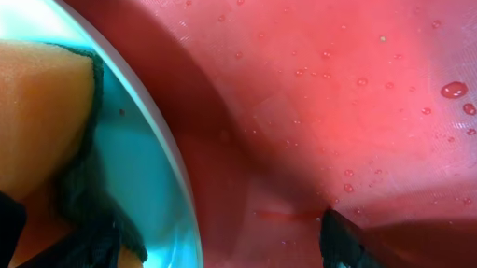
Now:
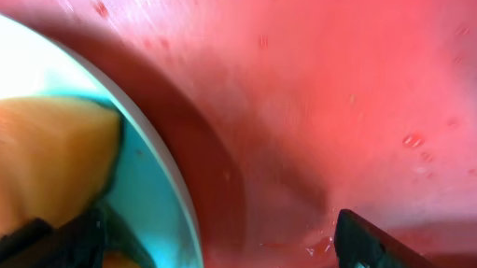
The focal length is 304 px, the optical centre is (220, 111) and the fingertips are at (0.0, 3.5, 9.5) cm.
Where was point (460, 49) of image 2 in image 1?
out of view
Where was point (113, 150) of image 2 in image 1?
[86, 105]
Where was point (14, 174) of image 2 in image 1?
out of view
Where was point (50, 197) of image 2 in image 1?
[2, 158]
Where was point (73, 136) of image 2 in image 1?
[26, 82]
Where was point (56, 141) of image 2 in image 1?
[4, 87]
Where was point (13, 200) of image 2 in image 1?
out of view
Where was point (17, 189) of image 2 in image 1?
out of view
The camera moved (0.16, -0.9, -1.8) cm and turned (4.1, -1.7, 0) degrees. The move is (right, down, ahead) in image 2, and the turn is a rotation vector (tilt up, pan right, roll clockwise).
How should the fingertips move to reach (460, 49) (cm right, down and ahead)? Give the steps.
Match in image 1: out of view, so can't triangulate
Depth ~ 8.0 cm
Right of the camera = (x - centre x) * depth / focal length = (460 - 220) * 8.0 / 304 = 6.3 cm
Down from the camera = (y - centre y) * depth / focal length = (49 - 111) * 8.0 / 304 = -1.6 cm
From the fingertips = (right, down, depth) - fingertips = (6.3, -1.6, 8.0) - (0.0, 3.5, 9.5) = (6.3, -5.1, -1.5) cm
Would the fingertips close on that exact spot? no
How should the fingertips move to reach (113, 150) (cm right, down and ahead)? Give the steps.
Match in image 1: (86, 105)
Lens distortion: small
Without the rotation = (86, 105) rotated by (-4.1, 1.7, 0) degrees = (96, 127)
Parallax in y = 127 - 150 = -23 px
Pixels from centre = 127 - 111 = 16 px
Depth = (focal length * move down - pixels from centre * move ahead) / parallax = (304 * (-0.9) - 16 * (-1.8)) / (-23) = (-273.6 - (-28.8)) / (-23) = -244.8 / (-23) = 10.6 cm
Right of the camera = (x - centre x) * depth / focal length = (113 - 220) * 10.6 / 304 = -3.7 cm
Down from the camera = (y - centre y) * depth / focal length = (150 - 111) * 10.6 / 304 = 1.4 cm
From the fingertips = (right, down, depth) - fingertips = (-3.7, 1.4, 10.6) - (0.0, 3.5, 9.5) = (-3.7, -2.1, 1.1) cm
Would the fingertips close on that exact spot? no
